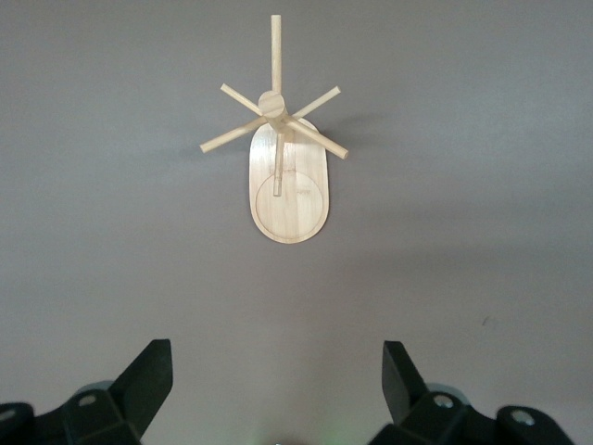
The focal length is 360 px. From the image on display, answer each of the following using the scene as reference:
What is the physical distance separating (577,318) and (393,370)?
72.2 cm

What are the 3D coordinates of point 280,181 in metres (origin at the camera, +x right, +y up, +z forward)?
(-0.029, 0.070, 0.553)

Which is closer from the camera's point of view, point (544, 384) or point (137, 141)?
point (137, 141)

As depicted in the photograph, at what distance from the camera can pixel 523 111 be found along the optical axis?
0.605 metres

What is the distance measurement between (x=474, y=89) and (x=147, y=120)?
0.559m

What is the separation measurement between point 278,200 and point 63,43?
44.6cm

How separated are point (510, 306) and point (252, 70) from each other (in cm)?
62.4

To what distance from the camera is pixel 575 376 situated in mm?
677

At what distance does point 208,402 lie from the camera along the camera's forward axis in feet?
2.291

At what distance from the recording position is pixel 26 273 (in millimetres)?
660

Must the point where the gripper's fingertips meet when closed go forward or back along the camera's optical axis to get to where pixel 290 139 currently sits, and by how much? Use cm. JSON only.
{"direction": "forward", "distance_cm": 42.8}

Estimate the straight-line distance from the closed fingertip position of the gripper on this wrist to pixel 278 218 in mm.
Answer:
473

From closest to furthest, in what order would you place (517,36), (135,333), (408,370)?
(408,370), (517,36), (135,333)

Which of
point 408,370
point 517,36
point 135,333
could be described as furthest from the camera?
point 135,333

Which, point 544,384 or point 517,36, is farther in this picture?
point 544,384

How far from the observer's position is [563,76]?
595mm

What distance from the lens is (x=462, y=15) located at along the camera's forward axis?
58.4cm

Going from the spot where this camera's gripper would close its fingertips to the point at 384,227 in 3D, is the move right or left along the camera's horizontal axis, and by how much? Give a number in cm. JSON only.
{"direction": "right", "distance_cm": 16.2}

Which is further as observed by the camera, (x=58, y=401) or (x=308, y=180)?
(x=58, y=401)

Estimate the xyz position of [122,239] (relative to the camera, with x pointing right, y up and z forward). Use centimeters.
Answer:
(-32.1, -2.4, 64.9)

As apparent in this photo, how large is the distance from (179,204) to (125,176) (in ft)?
0.347

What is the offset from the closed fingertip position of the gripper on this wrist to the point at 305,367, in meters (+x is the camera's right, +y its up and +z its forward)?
(0.021, -0.207, 0.519)

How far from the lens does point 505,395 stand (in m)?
0.686

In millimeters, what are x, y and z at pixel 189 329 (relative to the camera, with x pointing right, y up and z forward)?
(-207, -194, 675)

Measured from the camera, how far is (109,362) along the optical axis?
0.687 meters

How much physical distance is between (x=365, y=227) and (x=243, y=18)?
40.8 centimetres

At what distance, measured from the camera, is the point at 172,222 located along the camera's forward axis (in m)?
0.643
